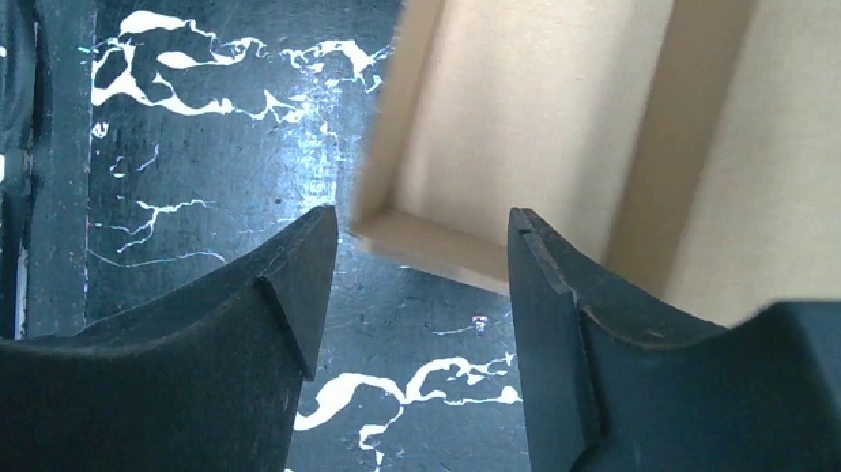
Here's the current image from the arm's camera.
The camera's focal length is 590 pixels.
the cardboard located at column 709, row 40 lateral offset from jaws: 0.095m to the right
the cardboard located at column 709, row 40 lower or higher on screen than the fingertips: higher
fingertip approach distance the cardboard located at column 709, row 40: 0.069m
